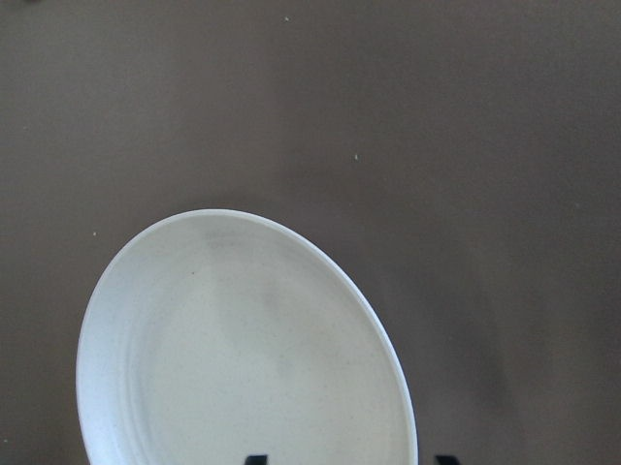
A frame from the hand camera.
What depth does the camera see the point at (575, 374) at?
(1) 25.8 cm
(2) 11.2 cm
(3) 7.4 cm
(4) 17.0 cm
(4)
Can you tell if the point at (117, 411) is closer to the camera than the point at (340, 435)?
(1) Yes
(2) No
(2)
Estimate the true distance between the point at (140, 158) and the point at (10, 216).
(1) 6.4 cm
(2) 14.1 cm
(2)
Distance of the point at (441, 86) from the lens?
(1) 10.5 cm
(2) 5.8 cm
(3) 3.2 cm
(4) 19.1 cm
(4)
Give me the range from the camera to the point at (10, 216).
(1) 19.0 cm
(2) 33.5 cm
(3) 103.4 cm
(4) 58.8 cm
(2)
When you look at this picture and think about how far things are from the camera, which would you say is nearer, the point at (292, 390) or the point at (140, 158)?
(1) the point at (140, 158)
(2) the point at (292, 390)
(2)
